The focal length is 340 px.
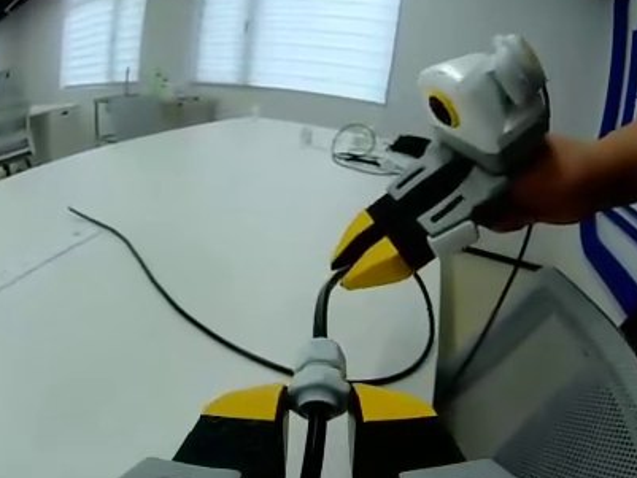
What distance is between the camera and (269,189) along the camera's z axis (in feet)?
2.700

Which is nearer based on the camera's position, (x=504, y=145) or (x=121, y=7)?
(x=504, y=145)

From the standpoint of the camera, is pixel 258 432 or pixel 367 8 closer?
pixel 258 432

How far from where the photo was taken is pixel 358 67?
7.304 ft

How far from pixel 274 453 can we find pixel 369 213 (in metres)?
0.208

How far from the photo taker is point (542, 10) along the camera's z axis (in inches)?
59.69

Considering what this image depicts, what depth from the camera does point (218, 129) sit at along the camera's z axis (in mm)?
1555

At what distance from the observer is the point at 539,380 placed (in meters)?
0.236

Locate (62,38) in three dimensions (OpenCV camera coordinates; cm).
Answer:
(-359.5, -281.0, 304.2)

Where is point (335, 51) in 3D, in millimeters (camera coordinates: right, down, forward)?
(132, -1398, 2229)

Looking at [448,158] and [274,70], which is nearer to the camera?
[448,158]

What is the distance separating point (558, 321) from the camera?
0.243 metres

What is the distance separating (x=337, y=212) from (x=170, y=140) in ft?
2.890

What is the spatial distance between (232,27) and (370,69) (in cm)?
126.3

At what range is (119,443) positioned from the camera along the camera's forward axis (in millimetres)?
212

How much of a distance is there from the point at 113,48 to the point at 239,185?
11.749 feet

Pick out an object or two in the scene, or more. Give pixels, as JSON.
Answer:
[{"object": "cable gland", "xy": [320, 377]}]

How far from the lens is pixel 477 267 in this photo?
2.260m
